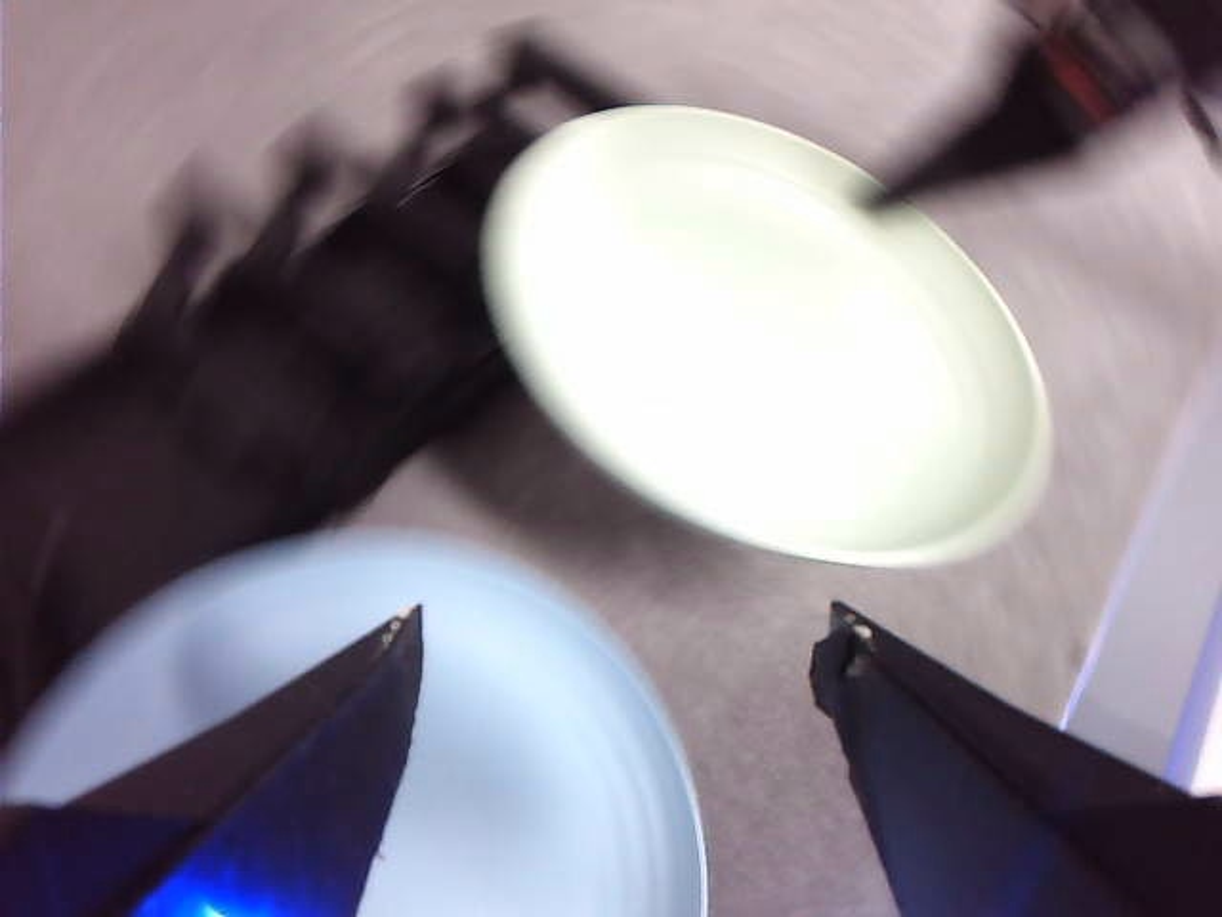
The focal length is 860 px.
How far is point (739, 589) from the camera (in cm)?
35.1
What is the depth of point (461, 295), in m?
0.360
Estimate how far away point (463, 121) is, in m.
0.418
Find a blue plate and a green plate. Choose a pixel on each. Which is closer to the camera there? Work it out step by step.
Blue plate: pixel (533, 765), depth ≈ 29.7 cm
Green plate: pixel (764, 333), depth ≈ 34.3 cm
Compare the depths: 29.7 < 34.3
Answer: blue plate
